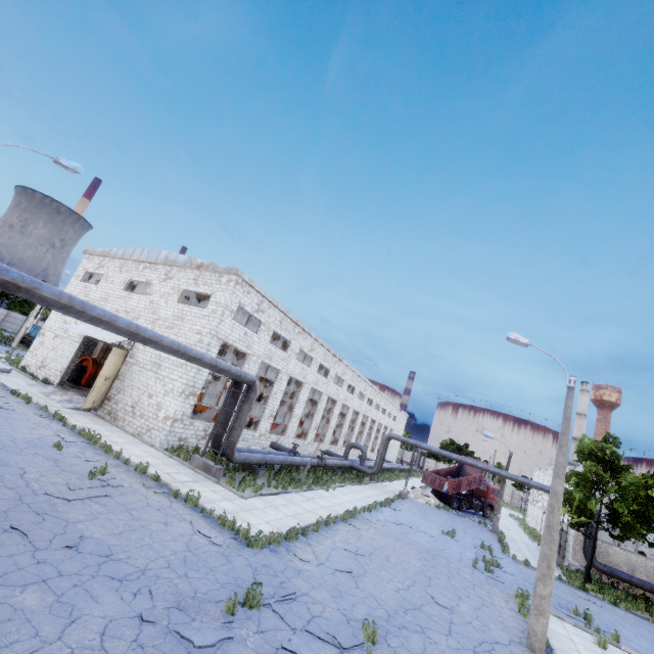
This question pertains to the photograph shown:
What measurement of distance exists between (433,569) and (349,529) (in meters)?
3.94

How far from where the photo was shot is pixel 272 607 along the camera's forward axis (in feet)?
25.0

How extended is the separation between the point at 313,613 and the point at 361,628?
1276 mm

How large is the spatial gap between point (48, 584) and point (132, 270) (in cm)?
2411

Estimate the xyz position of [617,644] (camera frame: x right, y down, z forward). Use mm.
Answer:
(11468, 12516, 12898)

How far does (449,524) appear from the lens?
25969 millimetres

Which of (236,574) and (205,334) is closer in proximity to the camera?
(236,574)

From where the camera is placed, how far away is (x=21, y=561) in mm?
6422

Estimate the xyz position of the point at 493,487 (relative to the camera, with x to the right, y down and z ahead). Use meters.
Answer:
(19.38, 18.78, 38.16)

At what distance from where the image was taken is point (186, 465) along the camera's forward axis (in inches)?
651

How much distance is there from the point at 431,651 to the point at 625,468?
22.6 meters

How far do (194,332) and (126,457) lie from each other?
830cm

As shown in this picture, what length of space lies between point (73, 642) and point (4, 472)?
7.06m

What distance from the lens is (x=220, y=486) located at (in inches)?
600

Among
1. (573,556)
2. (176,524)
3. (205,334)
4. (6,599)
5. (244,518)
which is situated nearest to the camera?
(6,599)

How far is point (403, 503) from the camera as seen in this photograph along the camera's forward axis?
92.8 ft

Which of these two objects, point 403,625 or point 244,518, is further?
point 244,518

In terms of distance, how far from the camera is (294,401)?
30.5 metres

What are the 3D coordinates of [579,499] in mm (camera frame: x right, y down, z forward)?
(18188, 12382, 23516)

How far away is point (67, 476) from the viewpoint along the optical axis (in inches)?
424

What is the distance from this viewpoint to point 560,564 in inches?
943

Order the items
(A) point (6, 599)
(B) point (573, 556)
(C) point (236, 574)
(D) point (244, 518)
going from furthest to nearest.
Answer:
(B) point (573, 556), (D) point (244, 518), (C) point (236, 574), (A) point (6, 599)

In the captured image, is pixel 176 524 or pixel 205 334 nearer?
pixel 176 524
